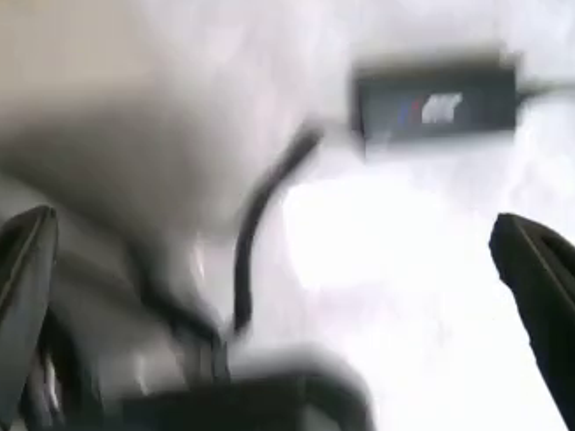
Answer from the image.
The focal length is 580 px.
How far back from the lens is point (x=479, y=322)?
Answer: Point (x=479, y=322) sits about 81 centimeters away.
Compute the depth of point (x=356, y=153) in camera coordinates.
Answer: Maybe 74 centimeters.
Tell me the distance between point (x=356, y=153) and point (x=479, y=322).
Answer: I get 29 centimeters.
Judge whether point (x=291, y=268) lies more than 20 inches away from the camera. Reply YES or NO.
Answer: YES
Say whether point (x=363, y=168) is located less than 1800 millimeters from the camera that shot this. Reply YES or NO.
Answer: YES
